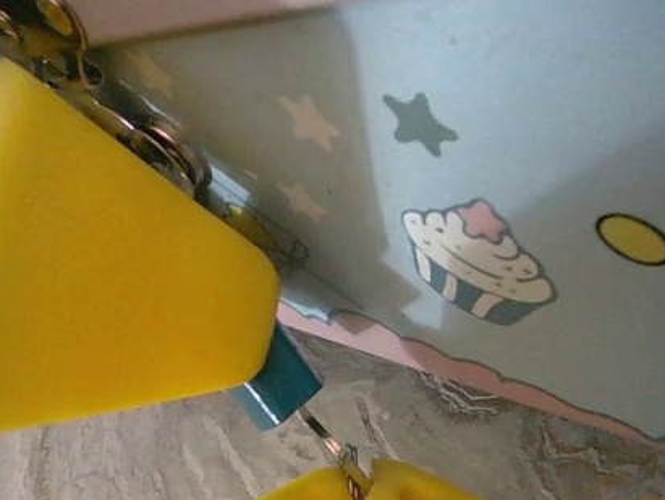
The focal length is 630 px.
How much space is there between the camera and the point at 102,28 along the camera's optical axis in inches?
2.70

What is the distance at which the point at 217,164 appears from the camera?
0.262 ft

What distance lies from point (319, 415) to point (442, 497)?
73 mm

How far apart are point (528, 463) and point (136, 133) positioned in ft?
0.288

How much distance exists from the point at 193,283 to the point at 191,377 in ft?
0.033

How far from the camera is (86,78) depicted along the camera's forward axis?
77 millimetres

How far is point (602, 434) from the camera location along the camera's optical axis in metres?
0.109

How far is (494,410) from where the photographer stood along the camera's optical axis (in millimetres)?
123

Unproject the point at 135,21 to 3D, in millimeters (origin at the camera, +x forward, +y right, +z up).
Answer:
(65, -20, 23)

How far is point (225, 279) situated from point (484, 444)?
74mm

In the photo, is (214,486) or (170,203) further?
(214,486)

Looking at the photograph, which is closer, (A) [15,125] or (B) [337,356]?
(A) [15,125]

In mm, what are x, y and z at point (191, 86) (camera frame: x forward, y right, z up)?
(70, -16, 18)

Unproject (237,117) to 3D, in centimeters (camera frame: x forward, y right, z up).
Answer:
(7.1, -1.1, 1.5)

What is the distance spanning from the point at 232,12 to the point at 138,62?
1.7 cm

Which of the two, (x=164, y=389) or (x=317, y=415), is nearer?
(x=164, y=389)

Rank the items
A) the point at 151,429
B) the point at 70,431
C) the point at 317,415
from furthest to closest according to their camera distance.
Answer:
the point at 70,431, the point at 151,429, the point at 317,415

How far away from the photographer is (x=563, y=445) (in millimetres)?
112

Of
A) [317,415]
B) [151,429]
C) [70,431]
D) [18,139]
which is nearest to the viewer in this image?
[18,139]

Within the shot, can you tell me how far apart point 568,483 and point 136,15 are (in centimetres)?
9.9

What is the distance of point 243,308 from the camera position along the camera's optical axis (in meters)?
0.072

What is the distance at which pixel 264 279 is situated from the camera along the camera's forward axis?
0.245 ft

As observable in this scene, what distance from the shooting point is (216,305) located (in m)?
0.069
